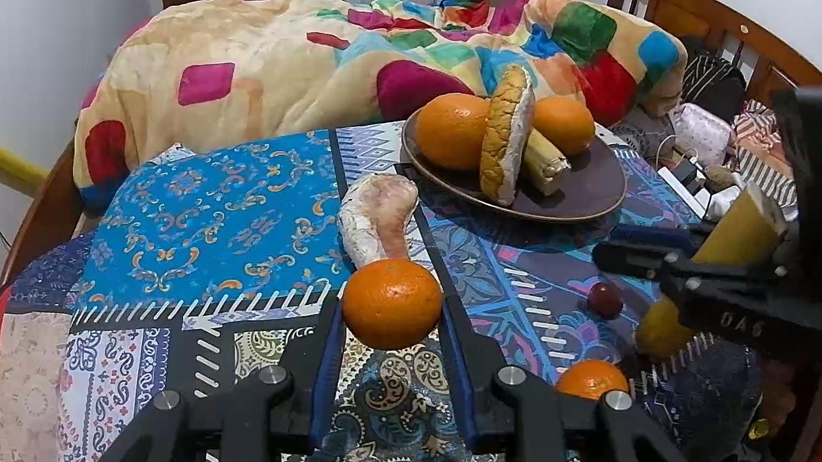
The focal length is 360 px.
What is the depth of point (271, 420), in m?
0.07
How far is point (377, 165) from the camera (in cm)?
28.8
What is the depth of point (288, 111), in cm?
46.9
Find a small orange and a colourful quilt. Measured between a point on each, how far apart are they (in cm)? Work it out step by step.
Small orange: pixel (391, 304), depth ≈ 10.6 cm
Colourful quilt: pixel (222, 72), depth ≈ 48.0 cm
Difference in the image plane ≈ 36.3 cm
Depth difference = 48.0 - 10.6 = 37.4 cm
Distance = sqrt(difference in the image plane^2 + depth difference^2) = sqrt(36.3^2 + 37.4^2) = 52.1 cm
